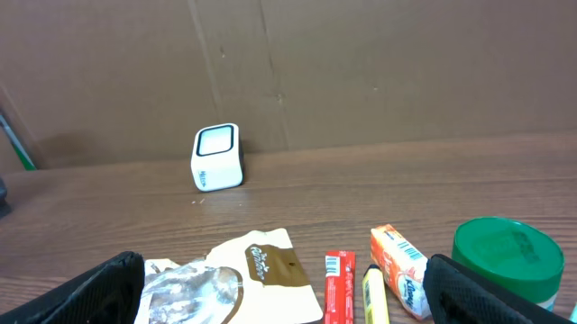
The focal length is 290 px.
Query: What is the distance between the camera and the spot at 37,138 in centimeters? No need to be exact.
Result: Approximately 83 cm.
Query: What's the distance to the spot at 551,246 from the camera position in centimeters? No need to be exact.
Result: Approximately 21 cm.
Query: Of the spot at 564,98 and the spot at 163,163, is the latter farther from the camera? (Y/N)
Result: Y.
Query: camera to the spot at 73,260 distance pls
Measure in centimeters. No need to be exact.
Result: Approximately 43 cm.
Query: Where along the depth axis is the spot at 526,162, counting from the camera in centimeters? No need to be exact.
Result: Approximately 45 cm.
Query: What's the range from the camera to the spot at 364,184 in centimeters? No need to be exact.
Result: Approximately 47 cm.
